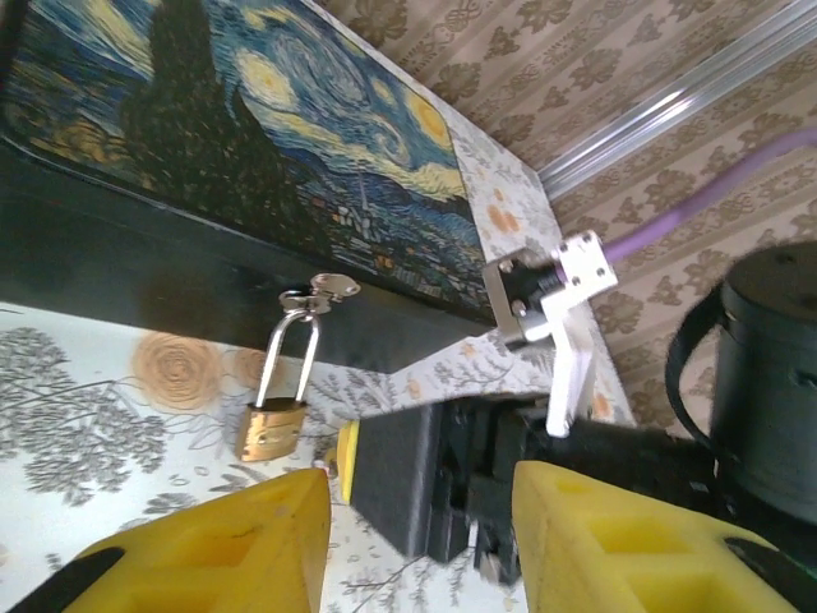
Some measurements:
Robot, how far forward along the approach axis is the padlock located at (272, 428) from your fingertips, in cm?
Approximately 10.7 cm.
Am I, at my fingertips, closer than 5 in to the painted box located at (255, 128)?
no
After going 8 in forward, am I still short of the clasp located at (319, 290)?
no
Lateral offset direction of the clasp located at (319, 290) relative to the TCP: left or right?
Left, no doubt.
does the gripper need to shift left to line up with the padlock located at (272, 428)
yes
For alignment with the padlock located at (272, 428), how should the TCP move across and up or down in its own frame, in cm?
Shift 6.5 cm to the left and 7.4 cm down.
